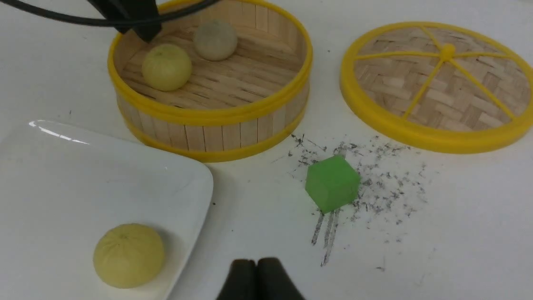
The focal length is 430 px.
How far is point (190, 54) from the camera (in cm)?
52.6
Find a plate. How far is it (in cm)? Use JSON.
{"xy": [19, 200], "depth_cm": 41.8}
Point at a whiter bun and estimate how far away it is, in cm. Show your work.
Pixel: (215, 40)
Edges: (194, 46), (237, 34)
Size in pixels = √((237 - 194)² + (46 - 34)²) = 45 px
Real size ≈ 5.2 cm
Distance = focal length × real size / size in pixels = 430 × 5.2 / 45 = 49.7 cm
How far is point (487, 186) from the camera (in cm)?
41.9
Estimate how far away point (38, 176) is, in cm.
43.8
